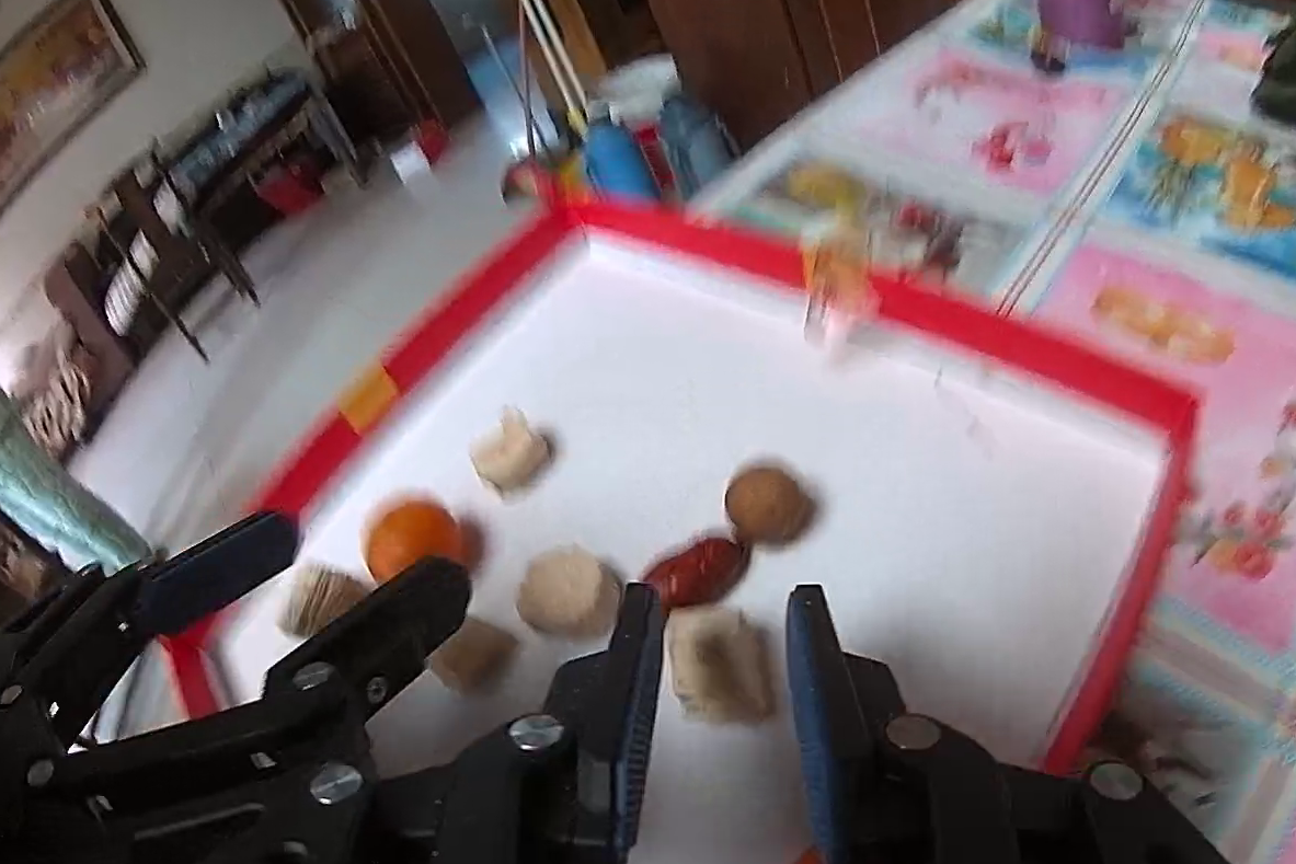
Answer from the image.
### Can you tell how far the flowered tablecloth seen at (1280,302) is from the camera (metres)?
0.186 metres

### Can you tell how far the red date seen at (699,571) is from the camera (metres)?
0.170 metres

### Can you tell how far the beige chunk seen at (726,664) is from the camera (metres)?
0.151 metres

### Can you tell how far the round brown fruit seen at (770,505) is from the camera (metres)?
0.171 metres

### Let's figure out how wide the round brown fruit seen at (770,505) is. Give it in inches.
0.9 inches

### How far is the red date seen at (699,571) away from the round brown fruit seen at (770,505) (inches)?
1.0 inches

